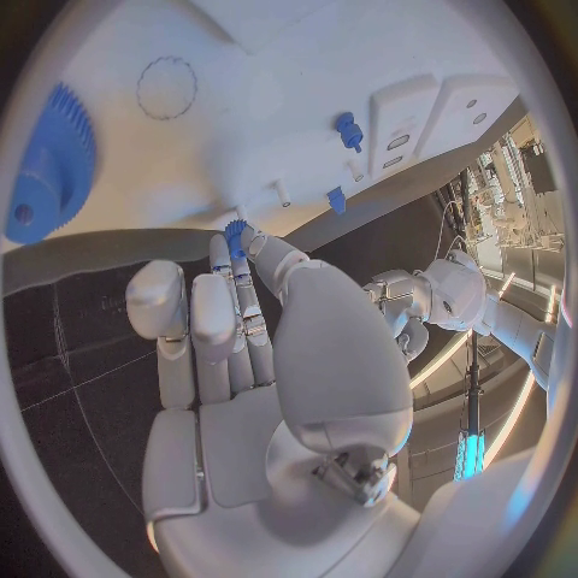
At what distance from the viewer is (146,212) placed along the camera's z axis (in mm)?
83

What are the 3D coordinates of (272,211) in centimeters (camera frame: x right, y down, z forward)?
(-1.3, -7.3, 18.4)

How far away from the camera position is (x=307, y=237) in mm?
408

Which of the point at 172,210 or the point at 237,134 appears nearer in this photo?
the point at 237,134

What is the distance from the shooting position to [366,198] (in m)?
0.27

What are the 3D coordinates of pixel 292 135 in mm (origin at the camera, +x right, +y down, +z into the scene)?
(5, -77, 85)

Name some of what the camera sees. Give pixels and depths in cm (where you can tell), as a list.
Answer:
- blue gear (51, 158)
- short white peg (279, 194): 13.2 cm

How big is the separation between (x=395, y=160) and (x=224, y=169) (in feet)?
0.58

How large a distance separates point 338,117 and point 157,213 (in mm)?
135

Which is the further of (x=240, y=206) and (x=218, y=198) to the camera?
(x=240, y=206)

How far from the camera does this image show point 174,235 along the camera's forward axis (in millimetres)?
130

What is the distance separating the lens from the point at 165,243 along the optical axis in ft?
0.44

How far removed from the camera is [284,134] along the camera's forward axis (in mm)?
83

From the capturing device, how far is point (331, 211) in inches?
10.89

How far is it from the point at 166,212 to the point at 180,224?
0.02m

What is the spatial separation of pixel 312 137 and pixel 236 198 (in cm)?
7.2

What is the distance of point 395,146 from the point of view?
0.359ft
